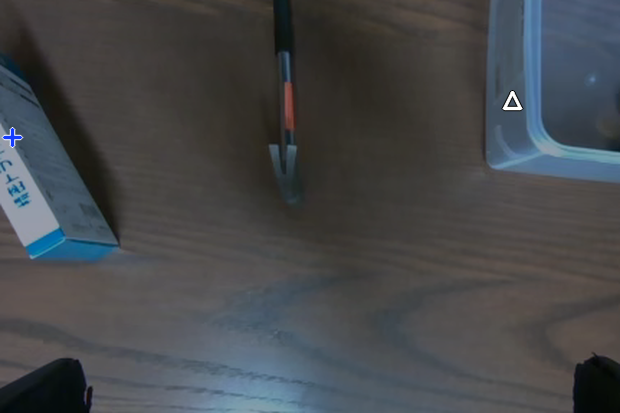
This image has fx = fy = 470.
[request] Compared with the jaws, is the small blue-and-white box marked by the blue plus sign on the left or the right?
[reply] Left.
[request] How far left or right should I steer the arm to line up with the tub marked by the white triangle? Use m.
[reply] 0.101m to the right.
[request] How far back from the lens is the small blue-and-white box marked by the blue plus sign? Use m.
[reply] About 0.251m.
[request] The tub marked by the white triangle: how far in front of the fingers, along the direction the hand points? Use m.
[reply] About 0.212m.
